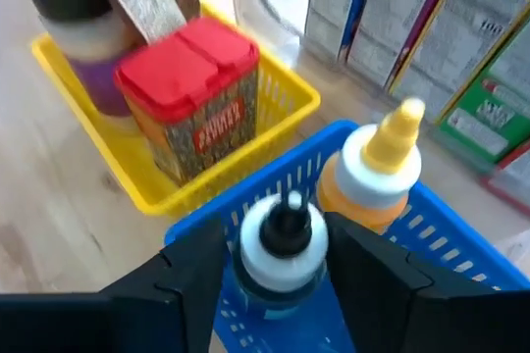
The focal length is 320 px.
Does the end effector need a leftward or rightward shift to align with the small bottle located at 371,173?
right

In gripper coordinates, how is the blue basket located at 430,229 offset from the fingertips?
3.0 inches to the right, 0.9 inches down, 1.5 inches forward

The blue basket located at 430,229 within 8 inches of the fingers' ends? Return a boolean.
true

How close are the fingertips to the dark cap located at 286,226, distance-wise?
1.0 inches

